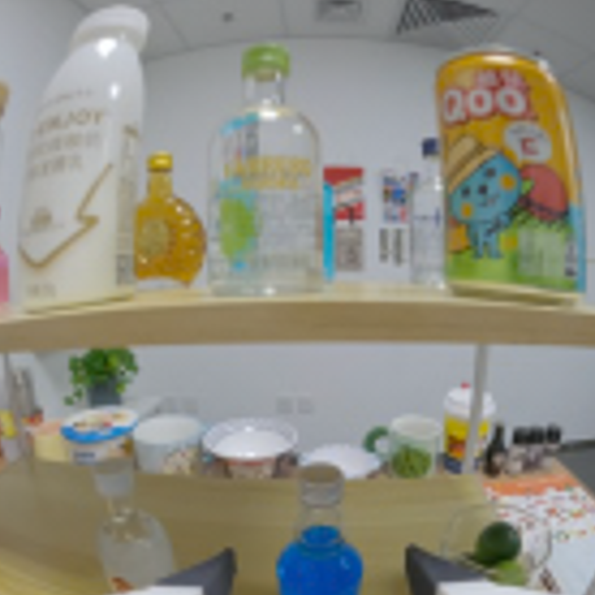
[request] Is the camera more than 30 cm away from the spot at pixel 15,454? Return a boolean.
[reply] True
[request] Which one is closer to the lens, the small round blue bottle @ 321,588 or the lime @ 497,541, in this image?
[reply] The small round blue bottle
[request] If I'm looking through this camera, how far away is the tall white bottle @ 84,157?
[reply] 11.6 cm
[request] Does the big yellow can @ 506,170 lie beyond 4.7 cm of the camera? Return a boolean.
[reply] True
[request] What's the range from the camera to the spot at pixel 407,502?
[reply] 25.9 cm
[request] Please report the distance between the lens and the amber bottle @ 165,222.
[reply] 22.9 cm
[request] What's the 3D distance the small round blue bottle @ 321,588 to the big yellow can @ 506,170?
[reply] 17.3 cm
